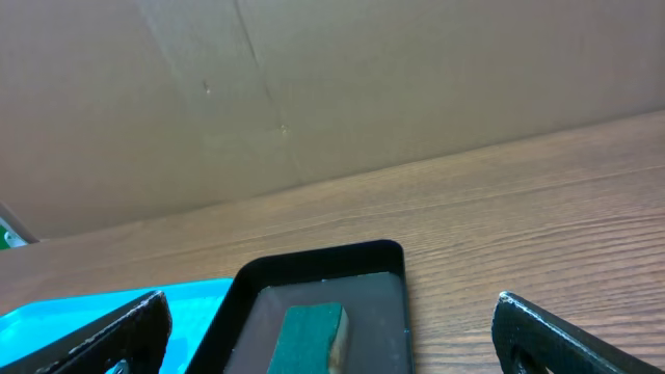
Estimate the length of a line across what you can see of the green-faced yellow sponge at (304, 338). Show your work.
True span ≈ 5.8 cm
Endpoints: (278, 338), (346, 338)
Span in the image = 346 - 278 = 68 px
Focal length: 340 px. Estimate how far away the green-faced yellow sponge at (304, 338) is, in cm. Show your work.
Distance = focal length * true span / span in the image = 340 * 5.8 / 68 = 29.0 cm
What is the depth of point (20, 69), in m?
0.606
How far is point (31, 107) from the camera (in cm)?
64.4
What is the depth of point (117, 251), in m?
0.625
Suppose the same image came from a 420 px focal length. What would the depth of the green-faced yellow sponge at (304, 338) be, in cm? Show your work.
Distance = focal length * true span / span in the image = 420 * 5.8 / 68 = 35.8 cm
